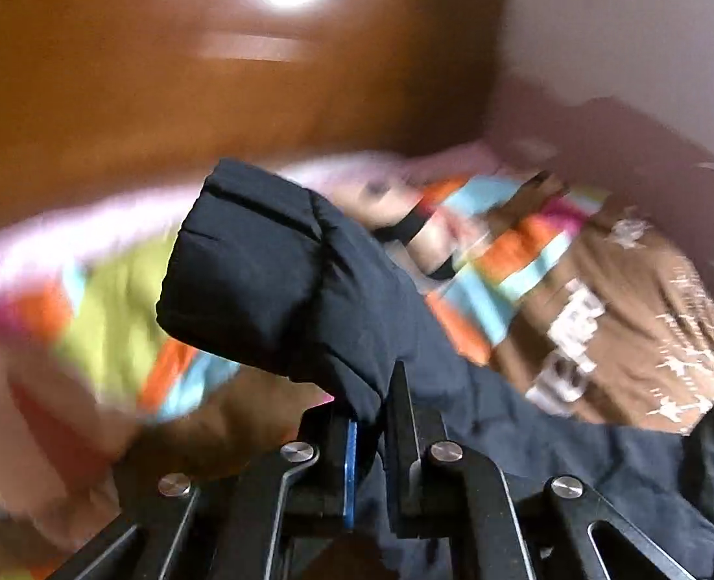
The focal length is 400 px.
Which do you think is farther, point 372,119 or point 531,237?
point 372,119

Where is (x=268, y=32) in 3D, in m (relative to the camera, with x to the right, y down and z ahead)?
(-0.112, -0.315, 0.408)

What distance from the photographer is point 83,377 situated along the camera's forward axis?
0.200 m

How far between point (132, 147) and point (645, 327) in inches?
25.44

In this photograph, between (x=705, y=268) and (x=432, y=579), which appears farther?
(x=705, y=268)

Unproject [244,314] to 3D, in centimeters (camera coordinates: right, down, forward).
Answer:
(-2.8, 0.6, 9.6)

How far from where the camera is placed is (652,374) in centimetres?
33.6

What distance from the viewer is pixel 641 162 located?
2.691 feet

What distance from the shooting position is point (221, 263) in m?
0.096

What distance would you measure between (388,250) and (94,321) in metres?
0.257

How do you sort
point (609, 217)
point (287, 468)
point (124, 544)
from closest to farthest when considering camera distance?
point (124, 544) → point (287, 468) → point (609, 217)

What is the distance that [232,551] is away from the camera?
0.048 m

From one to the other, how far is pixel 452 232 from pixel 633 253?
38.7cm

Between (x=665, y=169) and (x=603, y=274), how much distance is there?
2.017 feet

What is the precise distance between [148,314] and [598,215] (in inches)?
26.77

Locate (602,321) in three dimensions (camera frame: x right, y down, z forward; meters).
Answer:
(0.291, 0.041, 0.408)

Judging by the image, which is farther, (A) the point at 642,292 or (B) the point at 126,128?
(A) the point at 642,292

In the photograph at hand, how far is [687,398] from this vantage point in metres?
0.302

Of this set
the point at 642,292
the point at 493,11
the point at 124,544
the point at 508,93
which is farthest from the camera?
the point at 508,93

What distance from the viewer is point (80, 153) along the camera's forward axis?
12.57 inches

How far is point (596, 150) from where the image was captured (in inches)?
35.13

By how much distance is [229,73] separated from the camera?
1.336 ft

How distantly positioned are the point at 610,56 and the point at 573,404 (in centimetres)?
96.4
